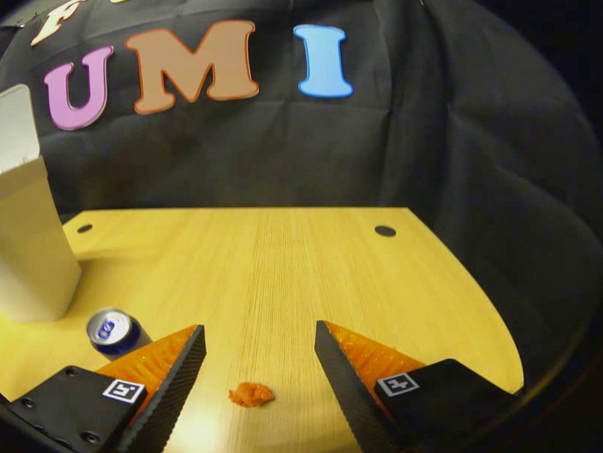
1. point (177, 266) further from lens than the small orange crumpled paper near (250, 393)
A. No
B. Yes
B
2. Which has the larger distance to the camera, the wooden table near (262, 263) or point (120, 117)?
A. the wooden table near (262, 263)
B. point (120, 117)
B
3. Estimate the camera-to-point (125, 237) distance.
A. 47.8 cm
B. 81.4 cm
A
